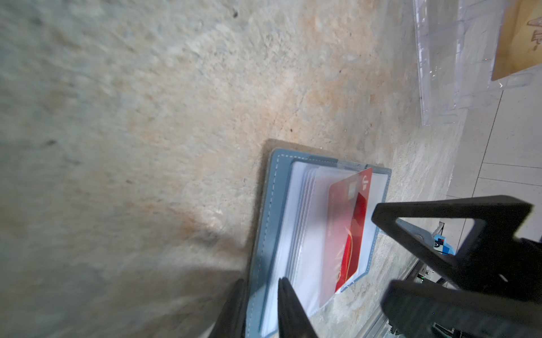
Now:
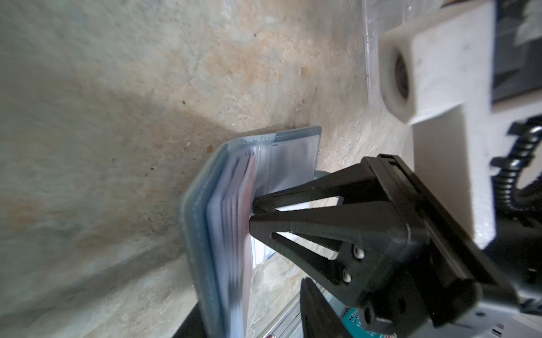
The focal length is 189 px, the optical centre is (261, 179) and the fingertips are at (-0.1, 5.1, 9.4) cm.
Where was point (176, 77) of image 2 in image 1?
[288, 109]
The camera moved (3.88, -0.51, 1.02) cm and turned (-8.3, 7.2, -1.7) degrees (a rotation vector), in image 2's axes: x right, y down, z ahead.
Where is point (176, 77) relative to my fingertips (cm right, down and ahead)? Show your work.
In image 1: (288, 109)
Lens distortion: small
With the camera's turn undone = (288, 109) rotated by (8.3, -7.2, 1.7) degrees = (268, 77)
Parallax in x = 268 − 176 = 92 px
Pixels from centre = 268 − 261 = 7 px
Depth = (focal length × move right − pixels from centre × move ahead) ÷ parallax = (189 × 3.88 − 7 × 1.02) ÷ 92 = (733.32 − 7.14) ÷ 92 = 726.18 ÷ 92 = 7.9 cm
Right of the camera ≈ -3.5 cm
Down from the camera ≈ -4.0 cm
From the fingertips = (right, down, depth) − fingertips = (-3.5, -4.0, 7.9) − (-0.1, 5.1, 9.4) = (-3.4, -9.1, -1.5) cm
If I closed now, would that point be between the fingertips? no
